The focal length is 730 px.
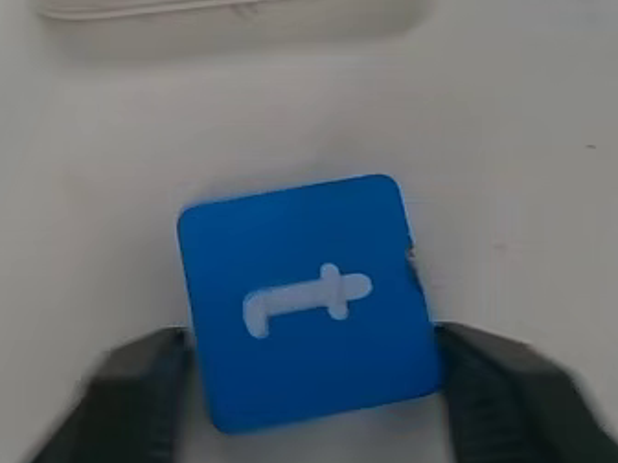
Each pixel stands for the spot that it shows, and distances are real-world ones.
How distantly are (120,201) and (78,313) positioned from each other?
0.017 meters

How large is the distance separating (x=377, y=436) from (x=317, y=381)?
1.6 cm

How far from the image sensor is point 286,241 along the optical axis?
0.096 meters

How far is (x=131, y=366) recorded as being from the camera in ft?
0.265

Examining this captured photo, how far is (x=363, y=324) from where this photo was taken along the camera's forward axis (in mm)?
93

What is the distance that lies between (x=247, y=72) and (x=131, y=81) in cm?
1.7

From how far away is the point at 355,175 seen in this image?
11.0cm

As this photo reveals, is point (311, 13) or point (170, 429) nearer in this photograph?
point (170, 429)

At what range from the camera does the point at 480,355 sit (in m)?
0.085

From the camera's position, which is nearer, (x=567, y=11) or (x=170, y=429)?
(x=170, y=429)

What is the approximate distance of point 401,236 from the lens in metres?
0.098

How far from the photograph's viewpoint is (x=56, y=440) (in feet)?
0.227

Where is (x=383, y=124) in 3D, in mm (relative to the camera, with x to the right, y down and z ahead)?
(11, -16, 112)

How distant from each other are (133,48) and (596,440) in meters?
0.083

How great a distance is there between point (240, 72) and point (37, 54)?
0.099ft

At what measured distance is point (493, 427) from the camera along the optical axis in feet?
0.257

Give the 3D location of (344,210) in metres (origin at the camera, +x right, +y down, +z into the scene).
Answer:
(0.005, -0.003, 0.098)

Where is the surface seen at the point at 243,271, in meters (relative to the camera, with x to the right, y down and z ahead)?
(-0.009, 0.005, 0.094)

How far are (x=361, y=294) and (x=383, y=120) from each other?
1.20 inches

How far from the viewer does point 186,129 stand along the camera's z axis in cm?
10.9
